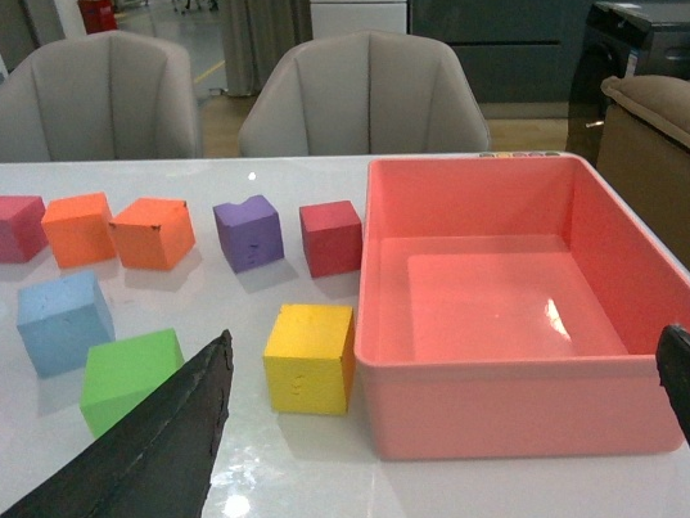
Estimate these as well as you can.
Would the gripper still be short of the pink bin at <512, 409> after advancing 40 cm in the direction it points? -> No
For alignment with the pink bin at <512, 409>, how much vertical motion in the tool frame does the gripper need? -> 20 cm down
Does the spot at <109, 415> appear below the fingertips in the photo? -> Yes
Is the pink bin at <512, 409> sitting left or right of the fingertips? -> Right
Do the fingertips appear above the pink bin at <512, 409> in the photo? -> Yes
